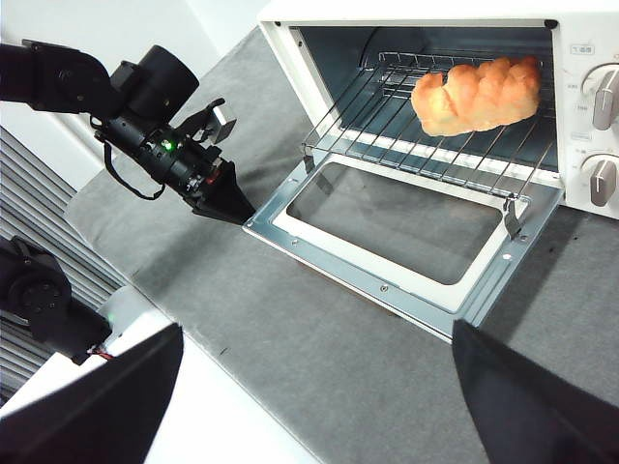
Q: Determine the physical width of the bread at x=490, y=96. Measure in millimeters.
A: roughly 54 millimeters
